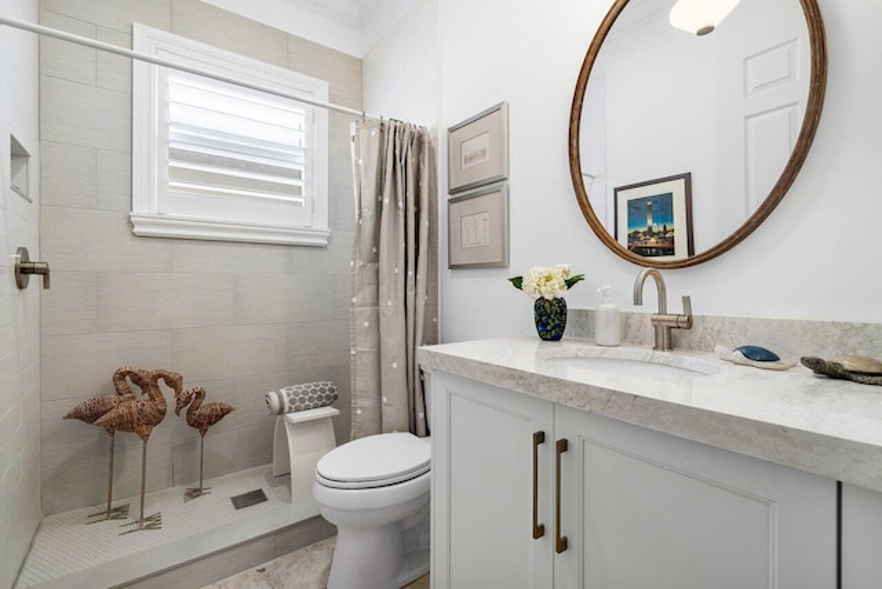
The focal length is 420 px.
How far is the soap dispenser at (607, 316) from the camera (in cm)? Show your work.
Endpoints: (608, 286), (607, 346)
Actual span ≈ 18.4 cm
Span in pixels = √((608 - 607)² + (346 - 286)²) = 60 px
Depth = focal length × actual span / span in pixels = 420 × 18.4 / 60 = 128.8 cm
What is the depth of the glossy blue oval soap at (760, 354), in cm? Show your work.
Endpoints: (735, 349), (780, 358)
Actual span ≈ 10.2 cm
Span in pixels = √((780 - 735)² + (358 - 349)²) = 46 px
Depth = focal length × actual span / span in pixels = 420 × 10.2 / 46 = 93.1 cm
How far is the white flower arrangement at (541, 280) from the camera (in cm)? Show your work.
Endpoints: (510, 284), (585, 277)
Actual span ≈ 24.9 cm
Span in pixels = √((585 - 510)² + (284 - 277)²) = 75 px
Depth = focal length × actual span / span in pixels = 420 × 24.9 / 75 = 139.4 cm
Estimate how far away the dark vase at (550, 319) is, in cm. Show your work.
Endpoints: (550, 298), (550, 341)
Actual span ≈ 14.4 cm
Span in pixels = 341 - 298 = 43 px
Depth = focal length × actual span / span in pixels = 420 × 14.4 / 43 = 140.7 cm
